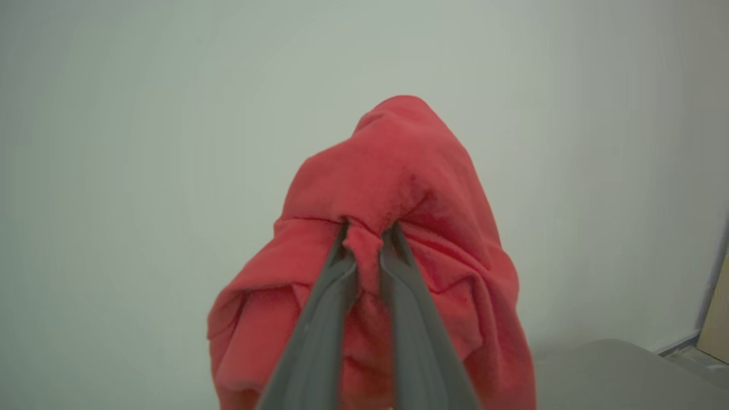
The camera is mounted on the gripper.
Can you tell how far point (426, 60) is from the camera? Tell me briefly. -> Point (426, 60) lies at roughly 48.7 cm from the camera.
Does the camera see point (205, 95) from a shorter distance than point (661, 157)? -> Yes.
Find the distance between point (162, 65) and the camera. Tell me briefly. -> Judging by eye, point (162, 65) is 37.2 cm from the camera.
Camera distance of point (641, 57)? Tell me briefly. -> The range from the camera to point (641, 57) is 65.1 cm.
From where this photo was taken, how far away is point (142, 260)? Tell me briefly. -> Looking through the camera, point (142, 260) is about 38.9 cm away.
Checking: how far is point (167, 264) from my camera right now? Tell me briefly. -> The range from the camera to point (167, 264) is 39.9 cm.
